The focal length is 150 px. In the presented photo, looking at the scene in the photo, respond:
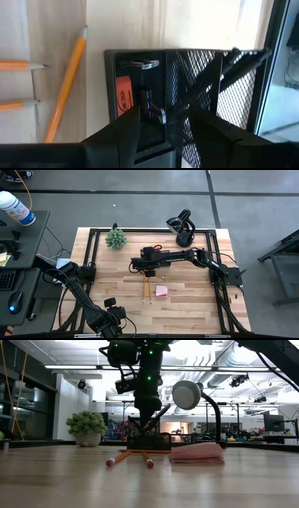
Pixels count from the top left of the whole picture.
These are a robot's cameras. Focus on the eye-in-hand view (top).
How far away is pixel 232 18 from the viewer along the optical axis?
242mm

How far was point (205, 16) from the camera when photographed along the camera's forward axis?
0.214m

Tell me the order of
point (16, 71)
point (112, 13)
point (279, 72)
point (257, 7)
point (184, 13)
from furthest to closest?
point (279, 72) → point (257, 7) → point (184, 13) → point (112, 13) → point (16, 71)

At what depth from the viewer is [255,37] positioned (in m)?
0.288

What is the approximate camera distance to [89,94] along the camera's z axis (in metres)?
0.157

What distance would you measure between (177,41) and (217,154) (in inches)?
6.14

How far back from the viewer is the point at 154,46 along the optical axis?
183 millimetres

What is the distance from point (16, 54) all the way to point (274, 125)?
1.881 feet

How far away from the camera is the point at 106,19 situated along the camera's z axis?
0.149 m

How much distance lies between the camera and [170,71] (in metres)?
0.189

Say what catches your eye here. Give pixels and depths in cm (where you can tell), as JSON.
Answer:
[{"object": "orange eraser", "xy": [122, 95], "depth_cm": 16.3}, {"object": "black mesh organizer", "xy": [205, 84]}]

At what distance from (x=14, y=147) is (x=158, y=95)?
165 mm

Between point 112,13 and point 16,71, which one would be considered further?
point 112,13

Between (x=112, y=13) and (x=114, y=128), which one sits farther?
(x=112, y=13)

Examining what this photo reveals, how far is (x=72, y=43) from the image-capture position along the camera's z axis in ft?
0.458

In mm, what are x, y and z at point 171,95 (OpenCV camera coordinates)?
(25, 14, 194)

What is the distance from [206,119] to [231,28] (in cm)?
22.3

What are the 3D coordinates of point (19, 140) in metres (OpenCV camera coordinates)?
(-0.120, 0.051, 0.135)
